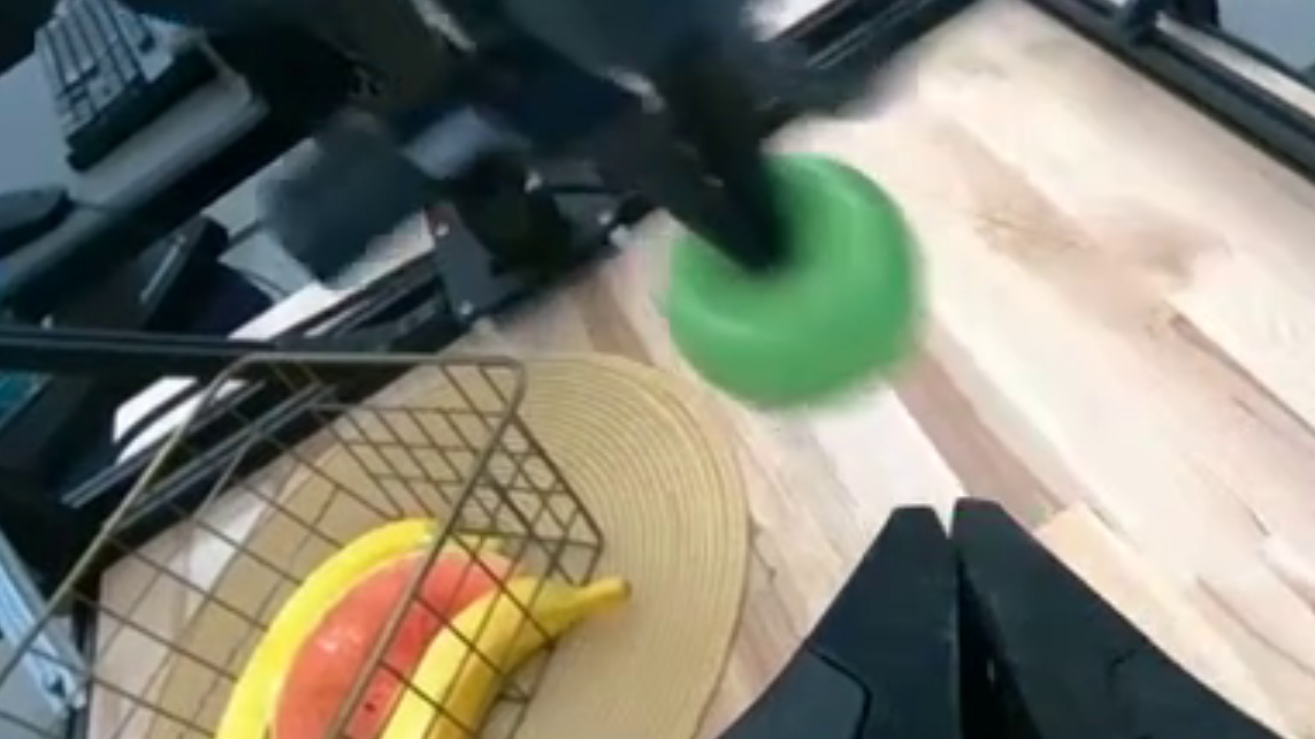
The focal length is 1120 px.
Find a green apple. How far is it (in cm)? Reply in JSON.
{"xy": [799, 281], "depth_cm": 32.1}
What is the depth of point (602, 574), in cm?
56.7
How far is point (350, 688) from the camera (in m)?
0.524
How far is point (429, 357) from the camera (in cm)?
75.6
